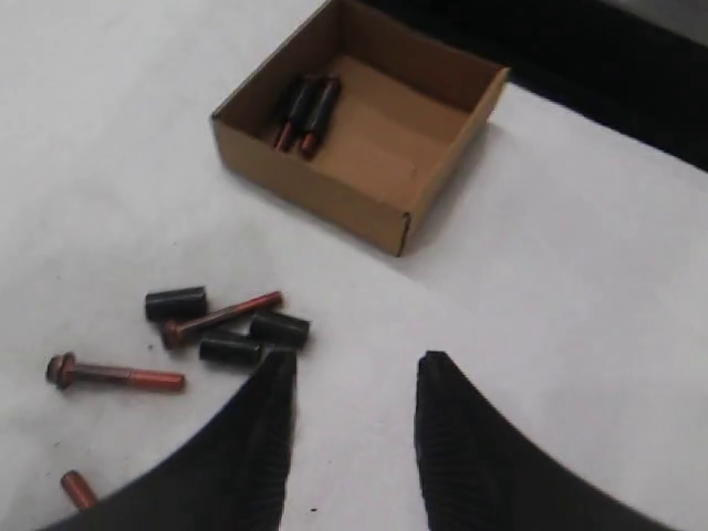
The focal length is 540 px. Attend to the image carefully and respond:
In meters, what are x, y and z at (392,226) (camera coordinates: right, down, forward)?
(0.019, -0.009, 0.332)

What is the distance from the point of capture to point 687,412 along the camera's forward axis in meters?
0.326

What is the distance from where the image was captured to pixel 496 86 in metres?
0.372

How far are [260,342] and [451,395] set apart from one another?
230 mm

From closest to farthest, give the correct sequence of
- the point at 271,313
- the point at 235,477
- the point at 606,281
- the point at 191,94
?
the point at 235,477, the point at 271,313, the point at 606,281, the point at 191,94

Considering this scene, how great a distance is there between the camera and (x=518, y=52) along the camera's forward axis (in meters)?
0.511

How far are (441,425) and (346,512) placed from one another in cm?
21.3

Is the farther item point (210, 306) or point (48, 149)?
point (48, 149)

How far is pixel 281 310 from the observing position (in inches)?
13.25

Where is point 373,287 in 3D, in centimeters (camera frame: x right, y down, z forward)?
(0.8, 3.0, 34.9)

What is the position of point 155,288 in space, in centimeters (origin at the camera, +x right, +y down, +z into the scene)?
(-12.7, 2.9, 33.7)

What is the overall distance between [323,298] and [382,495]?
11.7 centimetres

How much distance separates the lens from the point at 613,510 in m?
0.067

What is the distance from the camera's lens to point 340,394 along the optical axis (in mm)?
315

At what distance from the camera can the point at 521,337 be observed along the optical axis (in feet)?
1.117

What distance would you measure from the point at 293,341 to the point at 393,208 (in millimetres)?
97

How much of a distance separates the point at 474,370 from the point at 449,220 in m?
0.105

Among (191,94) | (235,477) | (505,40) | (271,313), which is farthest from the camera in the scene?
(505,40)

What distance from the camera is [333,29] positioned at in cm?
41.4

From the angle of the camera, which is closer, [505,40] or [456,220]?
[456,220]

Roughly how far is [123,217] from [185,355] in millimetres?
106

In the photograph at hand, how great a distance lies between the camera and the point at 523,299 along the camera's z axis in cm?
35.4
